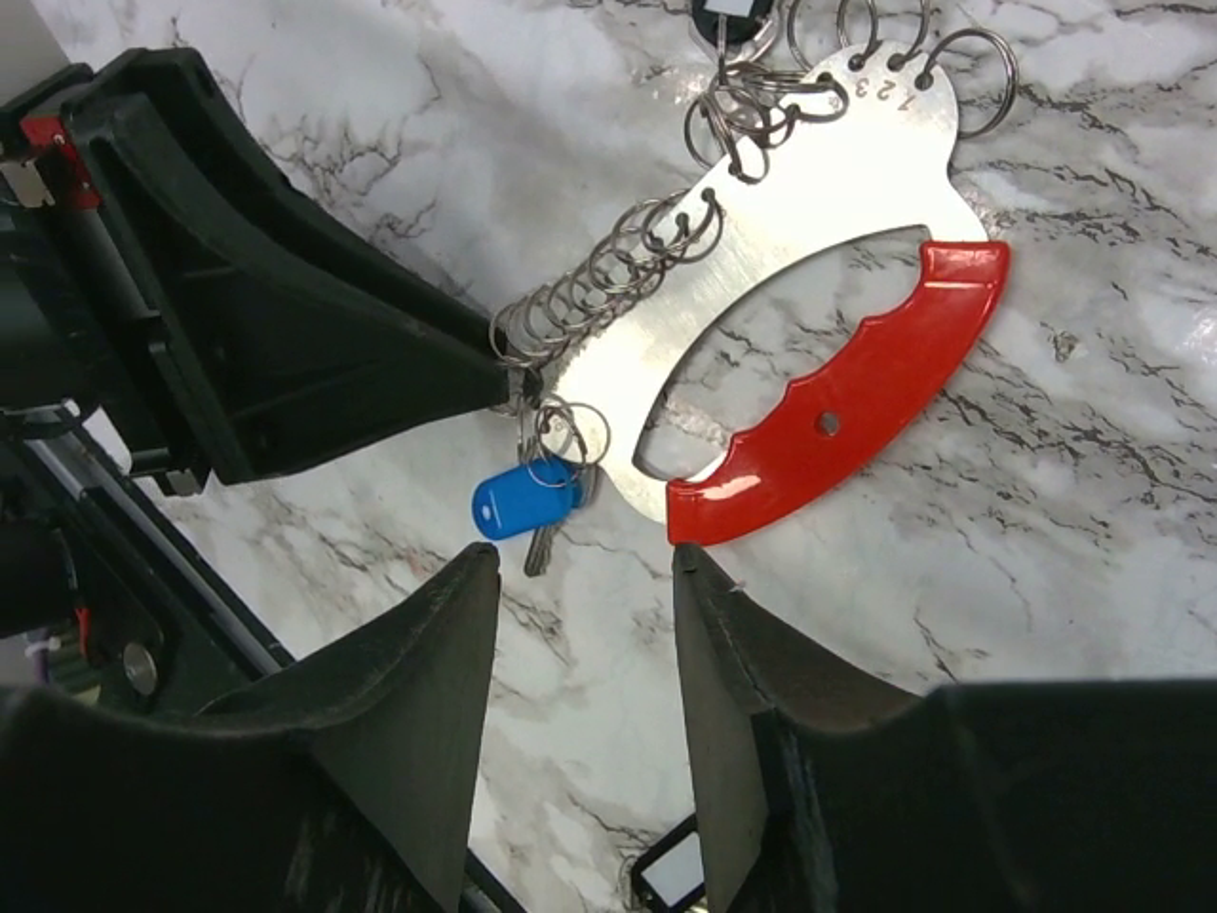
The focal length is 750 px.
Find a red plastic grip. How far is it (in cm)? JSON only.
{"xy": [837, 409], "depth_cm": 19.7}
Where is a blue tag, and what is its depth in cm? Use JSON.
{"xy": [520, 505], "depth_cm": 25.4}
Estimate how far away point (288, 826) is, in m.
0.06
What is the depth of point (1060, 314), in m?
0.17
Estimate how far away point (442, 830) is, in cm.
10.2
